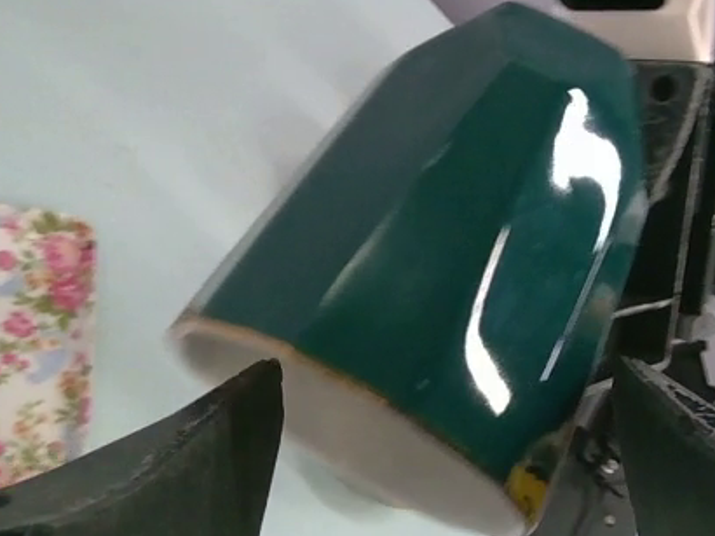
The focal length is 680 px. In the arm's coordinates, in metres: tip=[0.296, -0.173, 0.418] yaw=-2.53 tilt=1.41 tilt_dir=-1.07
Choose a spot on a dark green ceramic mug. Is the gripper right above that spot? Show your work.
Dark green ceramic mug: at (431, 285)
Where the gripper would land: (445, 370)
Error right in the picture: about -0.012 m
Error up in the picture: about 0.012 m
Picture right, in the arm's axes = (cos(yaw), sin(yaw)) = (cos(-2.53), sin(-2.53)) = (-0.819, -0.574)
Picture up, in the arm's axes = (-sin(yaw), cos(yaw)) = (0.574, -0.819)
Move = error right * picture right + error up * picture up = -0.012 * (-0.819, -0.574) + 0.012 * (0.574, -0.819) = (0.017, -0.003) m
New position = tip + move = (0.296, -0.173) + (0.017, -0.003) = (0.313, -0.176) m
Distance to move = sqrt(0.017^2 + (-0.003)^2) = 0.017 m
Lined up (within 0.02 m)? 0.017 < 0.02, so yes
